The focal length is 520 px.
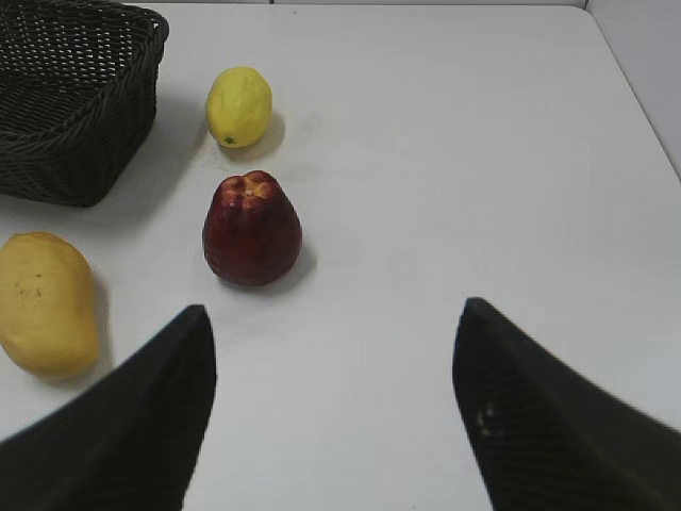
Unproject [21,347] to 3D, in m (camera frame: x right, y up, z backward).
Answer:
(-0.189, -0.066, -0.311)

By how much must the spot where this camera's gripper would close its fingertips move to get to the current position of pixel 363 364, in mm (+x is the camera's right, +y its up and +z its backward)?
(15, -60, -225)

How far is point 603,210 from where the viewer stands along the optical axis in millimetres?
425

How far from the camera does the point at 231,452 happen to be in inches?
12.34

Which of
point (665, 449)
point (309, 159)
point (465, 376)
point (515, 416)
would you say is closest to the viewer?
point (665, 449)

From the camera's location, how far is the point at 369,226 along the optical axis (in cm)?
41.8

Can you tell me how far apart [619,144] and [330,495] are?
384mm

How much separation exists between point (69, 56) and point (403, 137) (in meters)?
0.32

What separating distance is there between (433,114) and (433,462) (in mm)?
317

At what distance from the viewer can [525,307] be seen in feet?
1.22

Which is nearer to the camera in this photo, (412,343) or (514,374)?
(514,374)

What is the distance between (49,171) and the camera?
38.0 cm

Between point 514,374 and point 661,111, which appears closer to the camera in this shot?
point 514,374

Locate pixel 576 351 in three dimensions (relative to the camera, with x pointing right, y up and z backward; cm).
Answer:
(15.5, -7.7, -35.0)

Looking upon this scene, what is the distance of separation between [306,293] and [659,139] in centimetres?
35.6

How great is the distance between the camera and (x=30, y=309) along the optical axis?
0.32 m

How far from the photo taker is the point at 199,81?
0.54 m

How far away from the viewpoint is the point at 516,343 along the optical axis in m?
0.10

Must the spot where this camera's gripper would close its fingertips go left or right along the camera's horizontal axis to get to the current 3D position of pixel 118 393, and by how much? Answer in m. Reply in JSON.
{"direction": "left", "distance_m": 0.034}

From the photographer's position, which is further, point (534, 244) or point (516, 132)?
point (516, 132)

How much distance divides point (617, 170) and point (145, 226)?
0.40 meters

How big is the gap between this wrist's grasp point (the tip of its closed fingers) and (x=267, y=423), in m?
0.23

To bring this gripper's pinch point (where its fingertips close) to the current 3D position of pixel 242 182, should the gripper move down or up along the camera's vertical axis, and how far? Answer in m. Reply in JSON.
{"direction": "up", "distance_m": 0.061}

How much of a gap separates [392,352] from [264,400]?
8.9 cm

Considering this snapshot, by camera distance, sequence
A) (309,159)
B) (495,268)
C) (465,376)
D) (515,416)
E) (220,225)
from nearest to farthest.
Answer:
(515,416) < (465,376) < (220,225) < (495,268) < (309,159)

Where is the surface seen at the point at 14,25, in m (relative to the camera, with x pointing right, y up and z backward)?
(-0.297, 0.191, -0.475)

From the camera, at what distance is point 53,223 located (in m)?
0.42
